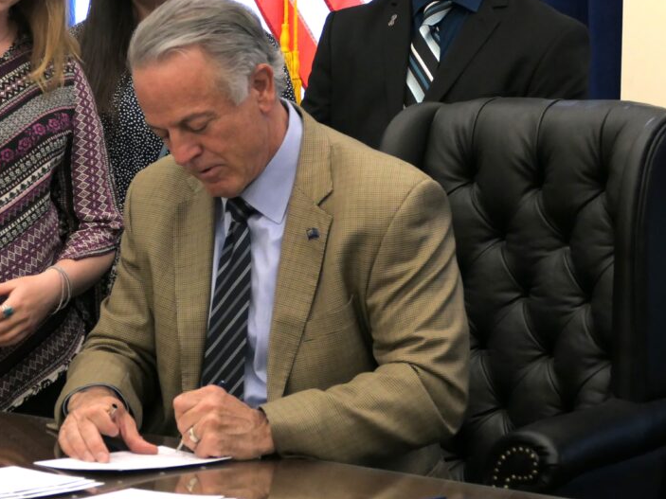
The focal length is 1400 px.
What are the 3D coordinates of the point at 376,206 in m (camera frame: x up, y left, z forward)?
(0.07, -0.07, 2.30)

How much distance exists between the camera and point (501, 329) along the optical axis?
263cm

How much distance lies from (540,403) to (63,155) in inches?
39.0

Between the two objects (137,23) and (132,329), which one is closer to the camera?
(132,329)

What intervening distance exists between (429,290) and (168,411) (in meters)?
0.51

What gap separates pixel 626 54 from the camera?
14.6ft

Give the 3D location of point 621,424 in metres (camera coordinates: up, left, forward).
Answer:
(-0.29, -0.47, 2.33)

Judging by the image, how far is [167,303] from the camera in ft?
7.83

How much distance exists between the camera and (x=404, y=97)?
332cm

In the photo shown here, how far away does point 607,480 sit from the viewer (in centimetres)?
231

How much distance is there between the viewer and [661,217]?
245 cm

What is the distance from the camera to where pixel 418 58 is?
3.36 meters

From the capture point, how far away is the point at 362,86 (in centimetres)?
338

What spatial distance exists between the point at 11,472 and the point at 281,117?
2.58 ft

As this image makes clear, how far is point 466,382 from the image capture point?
2.24m

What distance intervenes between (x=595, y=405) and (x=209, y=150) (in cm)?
78

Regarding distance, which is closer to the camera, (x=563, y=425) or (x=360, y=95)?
(x=563, y=425)

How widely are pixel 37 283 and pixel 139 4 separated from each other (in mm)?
966

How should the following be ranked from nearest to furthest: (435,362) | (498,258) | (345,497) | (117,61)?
(345,497)
(435,362)
(498,258)
(117,61)

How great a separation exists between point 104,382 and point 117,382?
3 cm

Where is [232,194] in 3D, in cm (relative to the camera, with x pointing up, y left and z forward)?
(9, 17, 233)

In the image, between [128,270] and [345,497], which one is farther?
[128,270]

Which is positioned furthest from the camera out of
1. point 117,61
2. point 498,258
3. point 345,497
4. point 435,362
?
point 117,61
